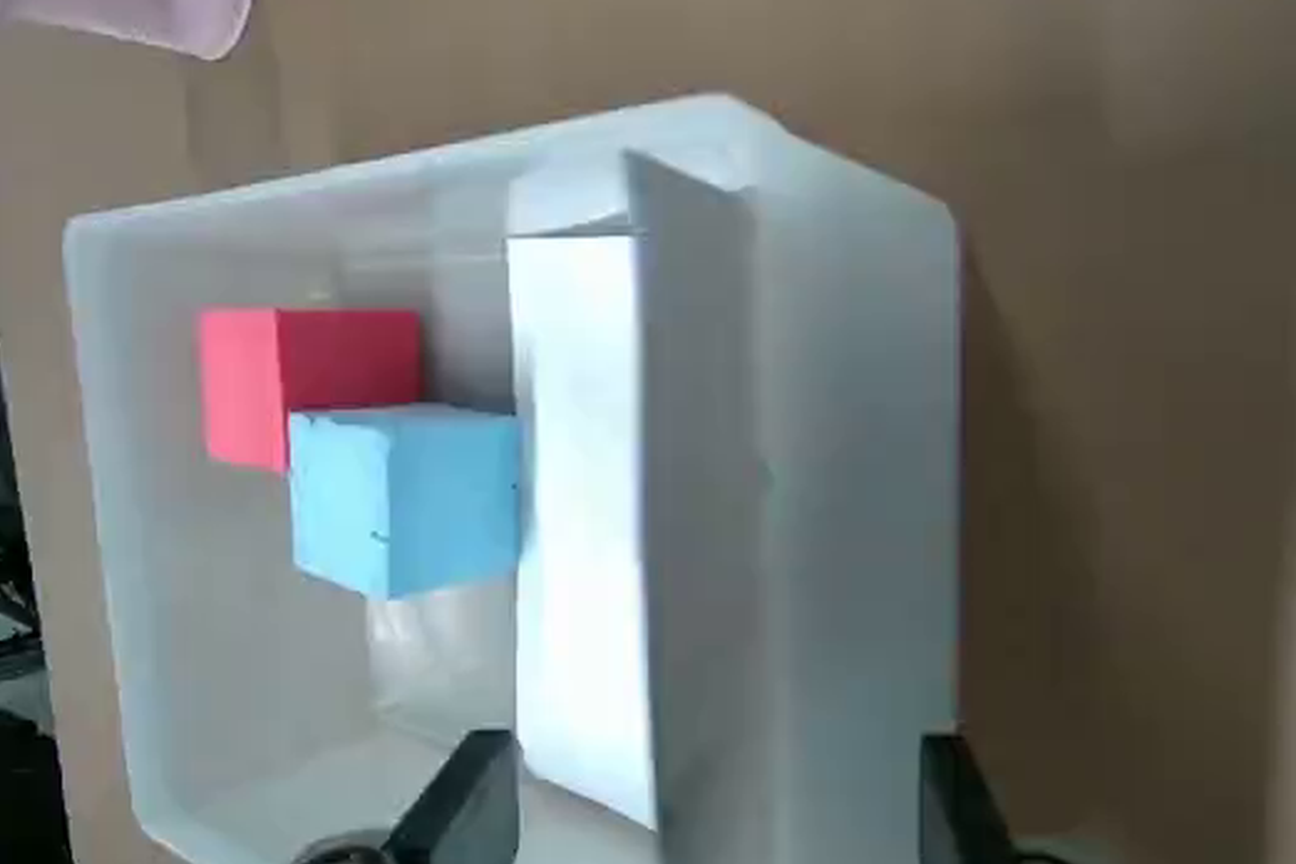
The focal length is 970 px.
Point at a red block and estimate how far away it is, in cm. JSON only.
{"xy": [309, 373], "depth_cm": 36.3}
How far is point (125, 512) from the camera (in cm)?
37.6
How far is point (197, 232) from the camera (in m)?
0.346
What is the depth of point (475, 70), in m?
0.366
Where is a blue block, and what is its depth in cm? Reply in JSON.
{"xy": [408, 497], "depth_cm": 33.3}
